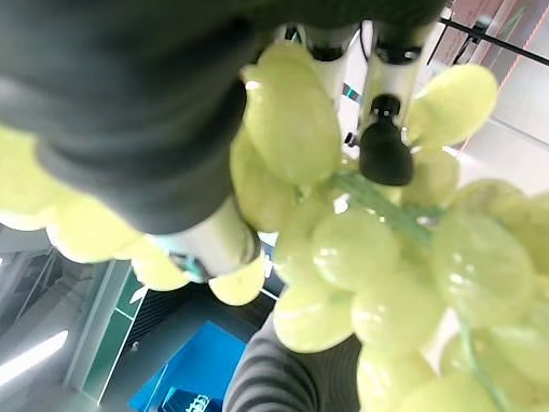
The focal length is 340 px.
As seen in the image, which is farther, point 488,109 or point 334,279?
point 488,109

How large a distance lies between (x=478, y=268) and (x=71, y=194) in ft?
0.32

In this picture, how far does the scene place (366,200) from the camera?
0.288 ft

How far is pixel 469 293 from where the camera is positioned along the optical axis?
0.07 m

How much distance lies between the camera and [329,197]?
0.298ft

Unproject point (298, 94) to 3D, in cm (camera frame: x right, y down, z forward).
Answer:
(0.6, -2.8, 8.5)

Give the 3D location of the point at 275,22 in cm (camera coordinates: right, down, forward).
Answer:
(0.0, -3.6, 6.7)

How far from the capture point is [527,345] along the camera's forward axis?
0.07 m

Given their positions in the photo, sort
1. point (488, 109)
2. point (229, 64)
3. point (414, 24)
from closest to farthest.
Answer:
point (229, 64)
point (414, 24)
point (488, 109)

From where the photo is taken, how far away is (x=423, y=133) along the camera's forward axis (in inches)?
5.00

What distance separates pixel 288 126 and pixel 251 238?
31mm

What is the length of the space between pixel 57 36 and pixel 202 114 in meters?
0.02

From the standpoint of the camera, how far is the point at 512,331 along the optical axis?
74 mm

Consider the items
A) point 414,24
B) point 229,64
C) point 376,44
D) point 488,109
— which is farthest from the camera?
point 488,109

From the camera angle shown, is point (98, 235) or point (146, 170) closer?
point (146, 170)

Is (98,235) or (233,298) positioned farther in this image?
(233,298)

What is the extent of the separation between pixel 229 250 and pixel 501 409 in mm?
70

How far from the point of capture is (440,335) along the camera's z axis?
8.3 centimetres

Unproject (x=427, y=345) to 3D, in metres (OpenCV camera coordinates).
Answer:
(0.038, 0.035, 0.084)

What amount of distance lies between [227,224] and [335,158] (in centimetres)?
3.4

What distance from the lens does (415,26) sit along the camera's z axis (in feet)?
0.26

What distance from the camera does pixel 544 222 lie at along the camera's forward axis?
77 millimetres

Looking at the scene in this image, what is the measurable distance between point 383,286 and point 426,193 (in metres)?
0.04
